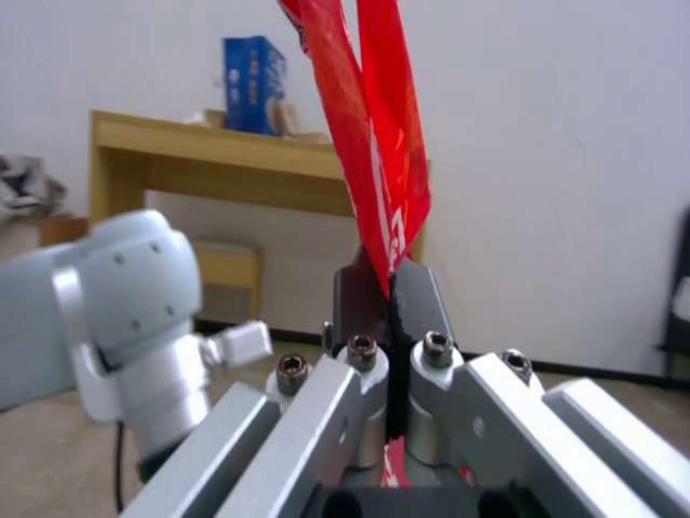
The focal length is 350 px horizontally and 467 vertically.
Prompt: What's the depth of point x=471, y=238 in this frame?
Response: 2.00 m

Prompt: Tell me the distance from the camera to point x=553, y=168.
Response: 1.99 m

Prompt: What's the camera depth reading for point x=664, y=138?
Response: 2.00 m

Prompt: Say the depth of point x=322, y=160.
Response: 1.46 m

